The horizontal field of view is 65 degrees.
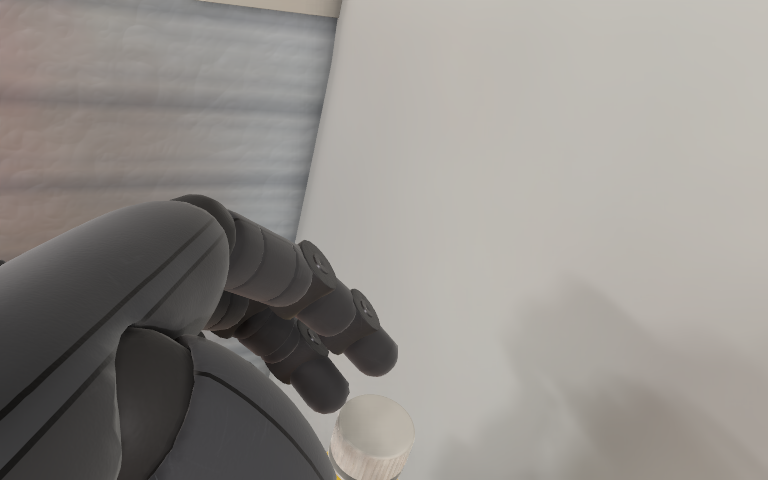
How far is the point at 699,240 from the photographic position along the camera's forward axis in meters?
0.28

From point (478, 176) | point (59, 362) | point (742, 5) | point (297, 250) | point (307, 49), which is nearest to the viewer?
point (59, 362)

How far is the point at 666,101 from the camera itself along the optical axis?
0.30 m

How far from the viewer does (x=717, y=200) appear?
0.28 m

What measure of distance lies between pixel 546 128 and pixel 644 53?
0.07 meters

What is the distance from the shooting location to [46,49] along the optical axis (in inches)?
20.14

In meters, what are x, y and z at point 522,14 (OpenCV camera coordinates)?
(0.087, -0.142, 0.379)

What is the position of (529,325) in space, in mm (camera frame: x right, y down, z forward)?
(95, 56, 392)

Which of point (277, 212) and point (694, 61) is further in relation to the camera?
point (277, 212)

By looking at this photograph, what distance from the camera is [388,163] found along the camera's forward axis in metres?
0.54

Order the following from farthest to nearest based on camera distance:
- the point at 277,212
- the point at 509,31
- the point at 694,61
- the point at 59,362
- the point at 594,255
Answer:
the point at 277,212
the point at 509,31
the point at 594,255
the point at 694,61
the point at 59,362

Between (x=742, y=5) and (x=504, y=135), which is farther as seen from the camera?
(x=504, y=135)

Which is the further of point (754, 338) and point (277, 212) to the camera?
point (277, 212)

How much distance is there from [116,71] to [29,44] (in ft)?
0.23

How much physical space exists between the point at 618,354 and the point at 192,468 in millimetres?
297

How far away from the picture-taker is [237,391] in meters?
0.09

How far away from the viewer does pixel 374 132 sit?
0.56m

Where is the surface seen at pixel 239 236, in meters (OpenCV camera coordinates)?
(-0.034, -0.001, 0.141)

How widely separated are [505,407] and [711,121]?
232 millimetres

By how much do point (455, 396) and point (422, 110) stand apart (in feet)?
0.75

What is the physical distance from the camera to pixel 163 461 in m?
0.08

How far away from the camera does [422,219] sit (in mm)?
495

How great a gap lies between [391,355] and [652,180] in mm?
186
